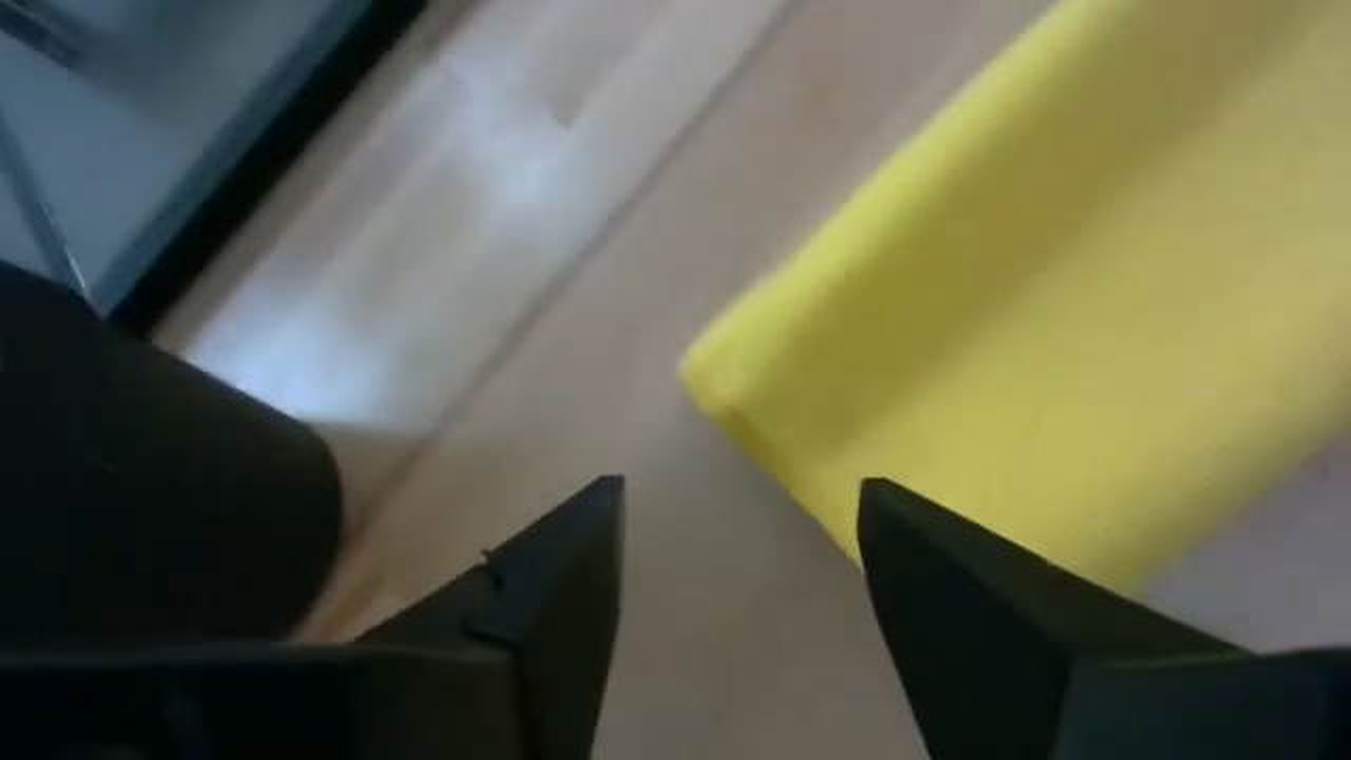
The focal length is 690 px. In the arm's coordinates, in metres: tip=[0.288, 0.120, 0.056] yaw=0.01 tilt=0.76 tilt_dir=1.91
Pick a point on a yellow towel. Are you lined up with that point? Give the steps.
Yellow towel: at (1043, 340)
Going straight down, the gripper lands at: (798, 551)
Error right in the picture ≈ 0.058 m
Error up in the picture ≈ 0.039 m
Picture right, in the arm's axes = (cos(yaw), sin(yaw)) = (cos(0.01), sin(0.01)) = (1.000, 0.010)
Picture up, in the arm's axes = (-sin(yaw), cos(yaw)) = (-0.010, 1.000)
Move = error right * picture right + error up * picture up = 0.058 * (1.000, 0.010) + 0.039 * (-0.010, 1.000) = (0.058, 0.040) m
Target = tip + move = (0.288, 0.120) + (0.058, 0.040) = (0.346, 0.160) m
Length of the move = sqrt(0.058^2 + 0.040^2) = 0.070 m
Lined up (within 0.02 m)? 0.070 >= 0.02, so no
